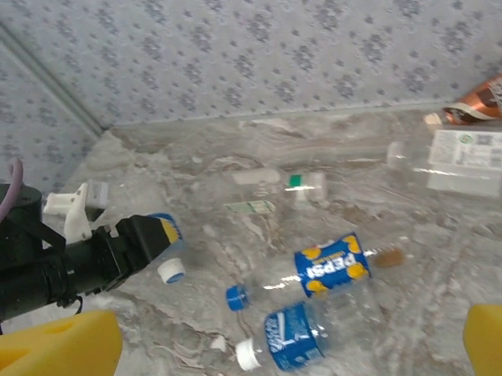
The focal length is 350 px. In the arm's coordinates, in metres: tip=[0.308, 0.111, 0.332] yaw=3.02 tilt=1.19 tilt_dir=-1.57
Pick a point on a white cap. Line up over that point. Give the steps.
White cap: pixel (248, 362)
Spot straight below the gripper: below the image
Error right in the image ≈ -0.138 m
Error up in the image ≈ 0.076 m
Image right, in the arm's axes = (cos(yaw), sin(yaw)) = (cos(3.02), sin(3.02)) = (-0.993, 0.121)
Image up, in the arm's axes = (-sin(yaw), cos(yaw)) = (-0.121, -0.993)
Move = error right × image right + error up × image up = -0.138 × (-0.993, 0.121) + 0.076 × (-0.121, -0.993) = (0.128, -0.092) m
Goal = tip + move = (0.308, 0.111) + (0.128, -0.092) = (0.436, 0.019) m
Length of the move = √(0.128² + (-0.092)²) = 0.158 m
Lined up before moving (within 0.02 m)? 0.158 ≥ 0.02, so no
